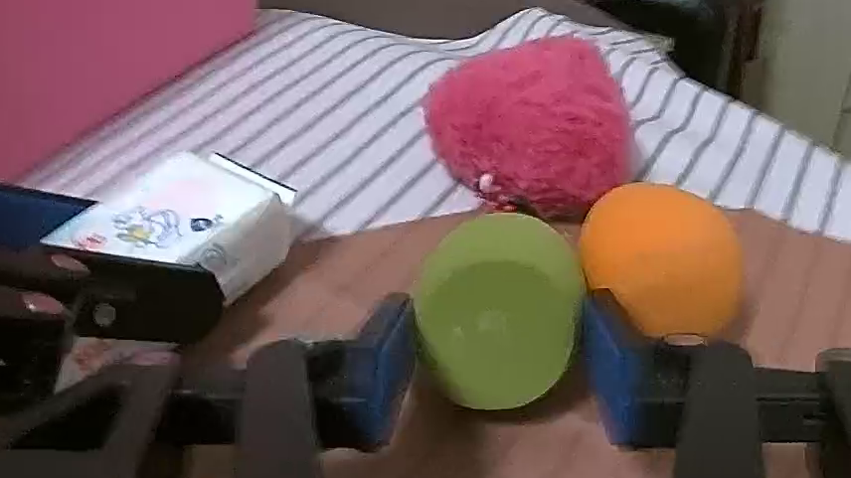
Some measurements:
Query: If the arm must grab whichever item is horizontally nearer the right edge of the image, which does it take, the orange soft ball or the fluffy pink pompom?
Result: The orange soft ball.
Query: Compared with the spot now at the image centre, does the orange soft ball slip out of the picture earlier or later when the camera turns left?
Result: Earlier.
